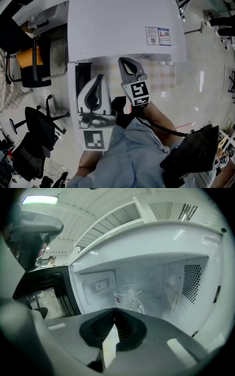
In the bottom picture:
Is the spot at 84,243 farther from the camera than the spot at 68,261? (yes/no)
No.
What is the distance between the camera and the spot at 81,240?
114 centimeters.
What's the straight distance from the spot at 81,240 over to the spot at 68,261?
354 centimeters.
